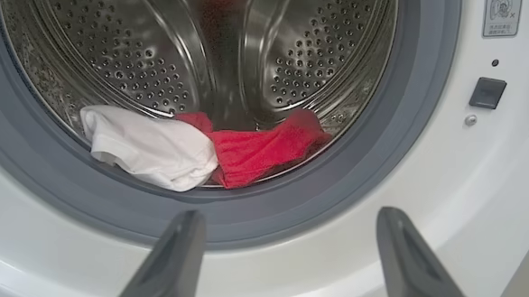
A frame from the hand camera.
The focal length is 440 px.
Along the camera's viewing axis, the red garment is 0.417 m out.
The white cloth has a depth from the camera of 0.406 m.
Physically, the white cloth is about 0.120 m in length.
